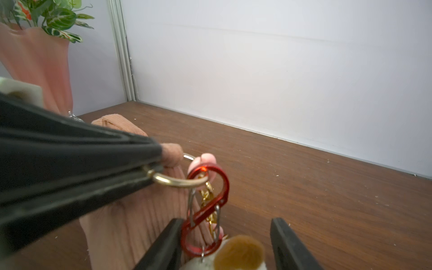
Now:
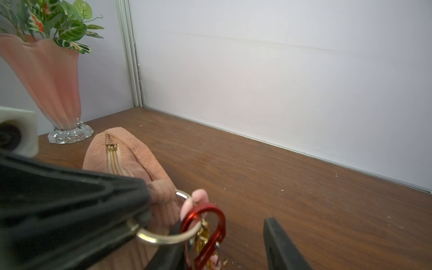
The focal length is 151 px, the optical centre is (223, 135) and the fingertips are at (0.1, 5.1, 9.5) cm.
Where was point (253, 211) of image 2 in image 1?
[250, 194]
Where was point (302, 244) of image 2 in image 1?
[297, 222]
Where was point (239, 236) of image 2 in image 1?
[237, 217]
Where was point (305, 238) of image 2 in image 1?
[300, 217]
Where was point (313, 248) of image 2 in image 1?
[307, 225]
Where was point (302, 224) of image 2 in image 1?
[296, 205]
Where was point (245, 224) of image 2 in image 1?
[242, 206]
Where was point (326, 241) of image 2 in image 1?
[319, 219]
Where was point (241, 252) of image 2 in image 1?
[239, 231]
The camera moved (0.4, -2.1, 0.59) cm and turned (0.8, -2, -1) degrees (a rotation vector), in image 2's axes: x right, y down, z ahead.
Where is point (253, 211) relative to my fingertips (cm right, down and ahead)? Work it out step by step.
Match in image 1: (250, 194)
Lens distortion: small, but non-square pixels can throw off triangulation
Estimated depth ~ 30.2 cm
Right of the camera ~ 6.0 cm
Down from the camera ~ 14.1 cm
Offset = (right, down, depth) - fingertips = (6.0, 14.1, 30.2) - (0.1, 5.1, 9.5) = (5.9, 9.0, 20.7) cm
If I closed now, would that point be between the fingertips? no
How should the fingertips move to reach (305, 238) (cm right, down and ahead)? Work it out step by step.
Match in image 1: (300, 217)
Lens distortion: small
Without the rotation = (300, 217) rotated by (-0.8, 2, 1) degrees = (306, 223)
Parallax in y = 223 - 238 = -15 px
Pixels from centre = 223 - 135 = 88 px
Depth = (focal length * move down - pixels from centre * move ahead) / parallax = (151 * (-2.1) - 88 * 0.59) / (-15) = (-317.1 - 51.92) / (-15) = -369.02 / (-15) = 24.6 cm
Right of the camera ~ 13.4 cm
Down from the camera ~ 15.7 cm
Offset = (right, down, depth) - fingertips = (13.4, 15.7, 24.6) - (0.1, 5.1, 9.5) = (13.3, 10.6, 15.1) cm
If I closed now, would that point be between the fingertips? no
